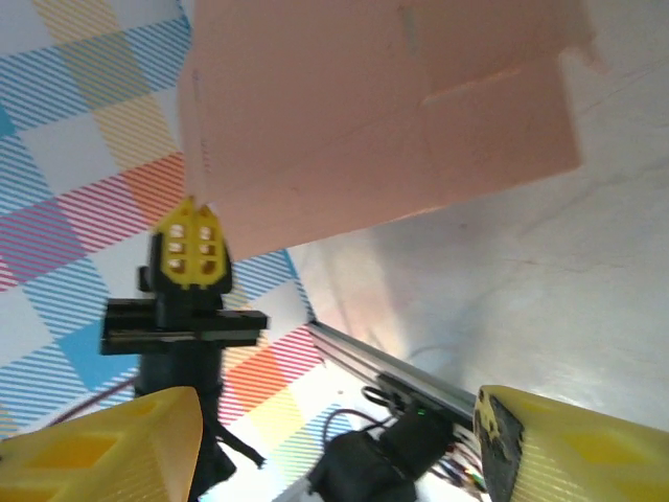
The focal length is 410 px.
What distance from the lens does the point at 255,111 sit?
0.206 m

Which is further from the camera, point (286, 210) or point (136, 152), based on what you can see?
point (136, 152)

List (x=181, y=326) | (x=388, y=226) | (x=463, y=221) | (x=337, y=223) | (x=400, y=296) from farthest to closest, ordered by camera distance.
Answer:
1. (x=400, y=296)
2. (x=388, y=226)
3. (x=463, y=221)
4. (x=181, y=326)
5. (x=337, y=223)

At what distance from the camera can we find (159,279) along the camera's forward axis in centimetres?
25.3

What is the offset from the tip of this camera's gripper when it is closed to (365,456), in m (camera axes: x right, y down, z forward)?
(0.034, 0.169, 0.316)

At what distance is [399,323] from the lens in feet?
1.459

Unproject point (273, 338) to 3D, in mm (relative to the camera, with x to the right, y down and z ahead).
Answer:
(-98, 149, 715)

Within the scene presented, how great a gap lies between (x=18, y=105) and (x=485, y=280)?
593 mm

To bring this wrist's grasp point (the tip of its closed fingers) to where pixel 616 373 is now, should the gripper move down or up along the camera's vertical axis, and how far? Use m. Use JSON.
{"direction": "down", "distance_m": 0.038}

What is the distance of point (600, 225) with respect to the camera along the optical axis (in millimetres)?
213

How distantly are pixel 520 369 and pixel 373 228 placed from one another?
0.581ft

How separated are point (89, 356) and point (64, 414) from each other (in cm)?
8.5

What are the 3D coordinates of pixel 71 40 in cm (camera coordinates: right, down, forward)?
(-34.2, -28.1, 53.9)

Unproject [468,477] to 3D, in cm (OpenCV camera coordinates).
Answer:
(15.5, 25.0, 45.2)

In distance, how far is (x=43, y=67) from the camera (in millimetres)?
527

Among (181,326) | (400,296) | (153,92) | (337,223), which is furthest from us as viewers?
(153,92)

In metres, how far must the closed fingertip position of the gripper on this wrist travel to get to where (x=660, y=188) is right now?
0.183

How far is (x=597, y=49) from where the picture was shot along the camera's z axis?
0.178 meters

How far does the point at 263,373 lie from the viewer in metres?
0.713

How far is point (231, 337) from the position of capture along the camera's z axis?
0.880 ft

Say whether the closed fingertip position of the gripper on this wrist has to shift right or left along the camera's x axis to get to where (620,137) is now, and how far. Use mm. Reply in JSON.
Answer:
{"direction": "right", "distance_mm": 132}

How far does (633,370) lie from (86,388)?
25.18 inches

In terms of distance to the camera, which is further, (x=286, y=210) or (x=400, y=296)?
(x=400, y=296)

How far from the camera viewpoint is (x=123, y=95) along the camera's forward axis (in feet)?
1.882

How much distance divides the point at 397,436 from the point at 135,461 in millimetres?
415

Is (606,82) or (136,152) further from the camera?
(136,152)

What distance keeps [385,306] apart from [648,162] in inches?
11.89
